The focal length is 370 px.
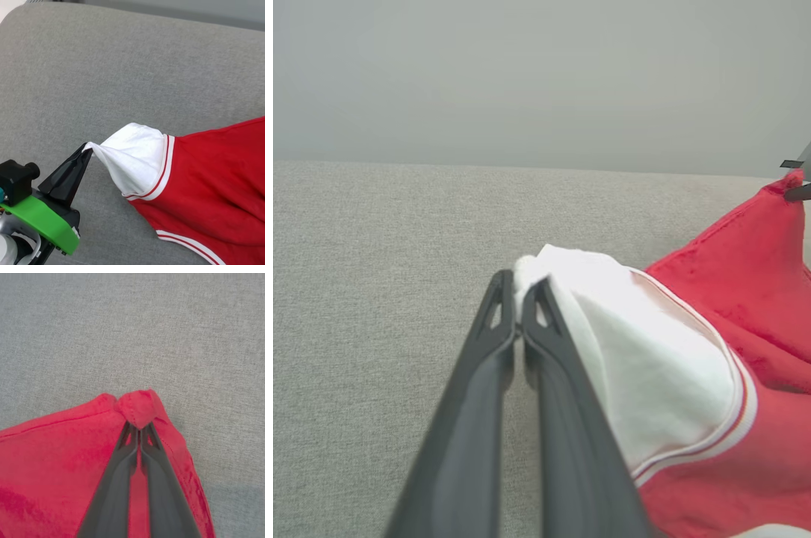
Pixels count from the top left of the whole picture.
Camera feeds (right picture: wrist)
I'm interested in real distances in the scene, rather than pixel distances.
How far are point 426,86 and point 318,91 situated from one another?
0.174m

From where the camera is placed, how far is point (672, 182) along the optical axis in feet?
1.764

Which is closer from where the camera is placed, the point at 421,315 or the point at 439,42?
the point at 421,315

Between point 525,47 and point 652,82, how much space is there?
0.815ft

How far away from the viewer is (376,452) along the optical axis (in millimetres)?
207

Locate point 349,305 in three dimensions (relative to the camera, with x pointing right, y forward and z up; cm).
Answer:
(-14.7, 26.4, -2.8)

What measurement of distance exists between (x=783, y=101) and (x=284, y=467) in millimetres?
979

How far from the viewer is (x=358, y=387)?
8.95 inches

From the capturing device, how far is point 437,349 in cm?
25.8

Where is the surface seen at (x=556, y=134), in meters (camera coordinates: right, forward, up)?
(0.027, 0.702, 0.260)

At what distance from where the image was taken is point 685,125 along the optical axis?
76.1 cm

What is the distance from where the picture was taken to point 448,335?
26.7cm

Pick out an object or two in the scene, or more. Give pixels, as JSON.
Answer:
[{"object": "garment", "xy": [773, 389]}]

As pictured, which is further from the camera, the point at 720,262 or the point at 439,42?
the point at 439,42

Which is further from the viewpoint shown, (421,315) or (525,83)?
(525,83)

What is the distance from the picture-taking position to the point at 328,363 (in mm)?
232

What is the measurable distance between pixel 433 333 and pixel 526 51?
0.512 m

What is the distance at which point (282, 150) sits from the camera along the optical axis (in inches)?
23.35
